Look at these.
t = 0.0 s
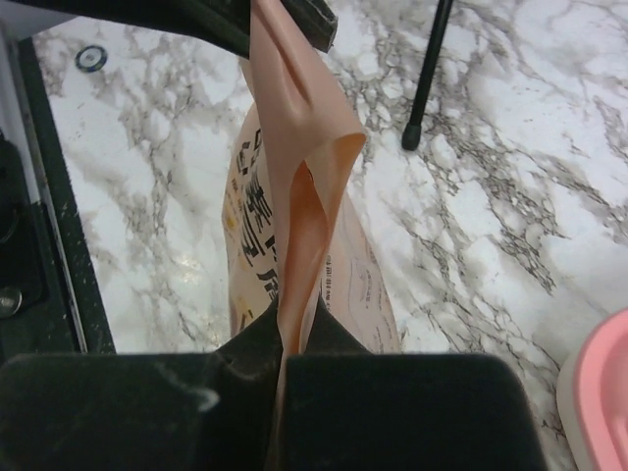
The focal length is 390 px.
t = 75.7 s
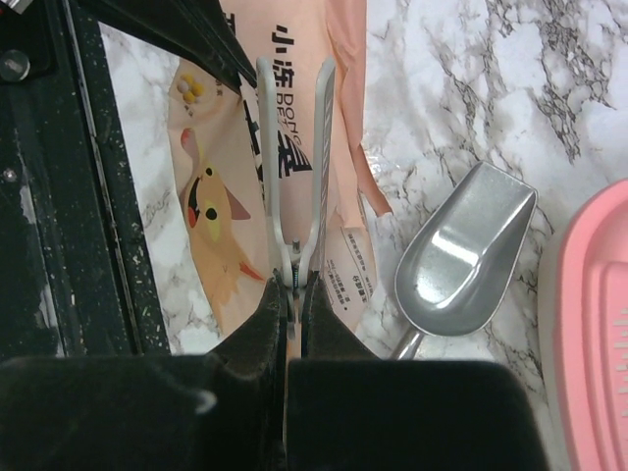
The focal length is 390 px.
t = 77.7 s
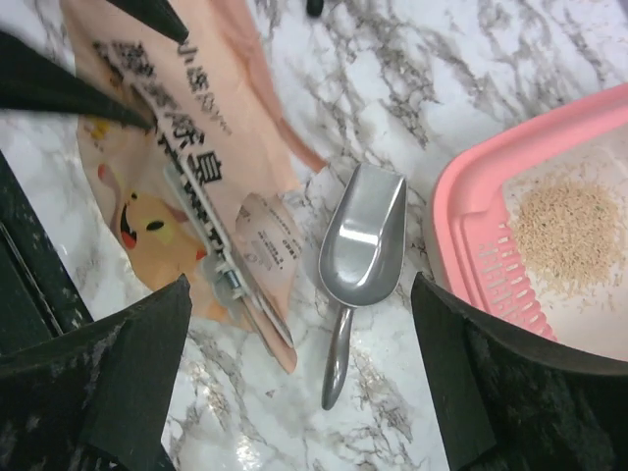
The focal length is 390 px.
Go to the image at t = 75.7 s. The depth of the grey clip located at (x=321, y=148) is 126 millimetres.
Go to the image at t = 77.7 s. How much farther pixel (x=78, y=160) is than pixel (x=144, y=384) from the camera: 260 millimetres.
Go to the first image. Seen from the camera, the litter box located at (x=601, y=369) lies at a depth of 233 millimetres.
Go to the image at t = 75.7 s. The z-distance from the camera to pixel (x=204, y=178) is 224 millimetres.
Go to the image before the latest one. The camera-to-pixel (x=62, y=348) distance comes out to 347 millimetres.
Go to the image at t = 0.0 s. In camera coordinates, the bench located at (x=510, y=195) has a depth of 369 millimetres.
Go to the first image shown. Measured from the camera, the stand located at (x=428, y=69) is 348 millimetres away.
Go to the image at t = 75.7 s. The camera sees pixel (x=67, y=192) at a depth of 354 millimetres.
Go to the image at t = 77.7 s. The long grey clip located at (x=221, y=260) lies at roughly 228 millimetres from the camera.
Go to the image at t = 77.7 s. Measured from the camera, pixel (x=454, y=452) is 105 millimetres away.
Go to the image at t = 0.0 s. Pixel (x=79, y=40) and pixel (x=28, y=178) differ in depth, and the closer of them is pixel (x=28, y=178).
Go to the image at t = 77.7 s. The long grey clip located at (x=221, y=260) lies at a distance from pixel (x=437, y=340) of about 145 millimetres.
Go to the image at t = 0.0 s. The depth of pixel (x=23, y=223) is 391 millimetres.
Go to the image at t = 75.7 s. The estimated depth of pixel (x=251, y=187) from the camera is 196 millimetres.
